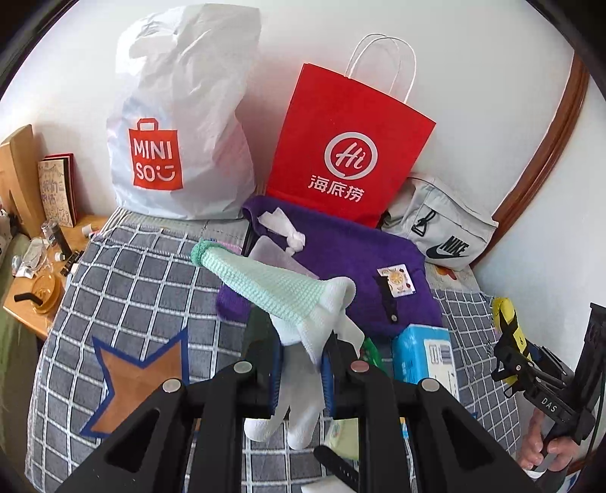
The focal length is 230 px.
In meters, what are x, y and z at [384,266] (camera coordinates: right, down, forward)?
(0.164, 0.006, 0.426)

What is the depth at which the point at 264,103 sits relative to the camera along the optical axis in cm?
34.7

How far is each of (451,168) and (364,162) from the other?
0.312 metres

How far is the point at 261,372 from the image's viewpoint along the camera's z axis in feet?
0.250

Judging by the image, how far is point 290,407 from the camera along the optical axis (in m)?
0.113

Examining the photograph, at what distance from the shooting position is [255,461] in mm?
176

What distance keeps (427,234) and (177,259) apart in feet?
1.532

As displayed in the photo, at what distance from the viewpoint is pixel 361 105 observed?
0.266 m

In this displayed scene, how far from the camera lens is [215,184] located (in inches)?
11.51

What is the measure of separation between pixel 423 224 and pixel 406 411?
0.451 m

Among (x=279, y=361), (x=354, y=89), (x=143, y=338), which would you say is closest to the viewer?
(x=279, y=361)

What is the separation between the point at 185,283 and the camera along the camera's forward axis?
0.283 metres

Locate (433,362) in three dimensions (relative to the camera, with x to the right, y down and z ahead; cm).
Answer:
(18.0, 13.2, 25.5)

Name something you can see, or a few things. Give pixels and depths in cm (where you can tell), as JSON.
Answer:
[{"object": "white Miniso bag", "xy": [177, 121], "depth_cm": 19.8}, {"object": "mint-green knitted cuff", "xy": [280, 292]}, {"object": "grey Nike bag", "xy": [443, 235], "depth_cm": 43.1}, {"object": "checked bed cover", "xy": [125, 288], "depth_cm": 24.5}, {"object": "blue tissue pack", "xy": [420, 357], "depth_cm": 25.6}, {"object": "red paper bag", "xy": [349, 148], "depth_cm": 31.9}]

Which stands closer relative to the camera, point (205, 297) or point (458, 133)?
point (205, 297)

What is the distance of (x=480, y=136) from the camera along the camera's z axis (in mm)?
377

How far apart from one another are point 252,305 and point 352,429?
0.186 m

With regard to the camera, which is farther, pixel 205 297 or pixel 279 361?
pixel 205 297
